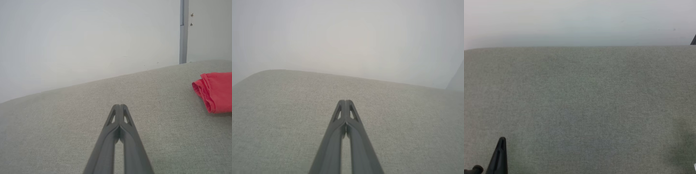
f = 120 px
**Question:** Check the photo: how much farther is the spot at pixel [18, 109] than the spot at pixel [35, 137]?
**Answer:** 15.1 centimeters.

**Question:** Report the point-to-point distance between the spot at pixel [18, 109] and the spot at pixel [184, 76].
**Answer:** 56.4 centimeters.

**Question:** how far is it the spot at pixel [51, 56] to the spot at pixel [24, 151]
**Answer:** 44.6 centimeters.

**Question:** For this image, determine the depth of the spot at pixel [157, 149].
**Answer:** 18.6 centimeters.

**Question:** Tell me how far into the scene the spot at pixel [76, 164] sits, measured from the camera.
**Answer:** 20.2 centimeters.

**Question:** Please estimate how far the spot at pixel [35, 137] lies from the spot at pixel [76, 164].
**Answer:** 14.4 centimeters.

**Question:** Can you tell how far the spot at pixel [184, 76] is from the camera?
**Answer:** 33.1 centimeters.

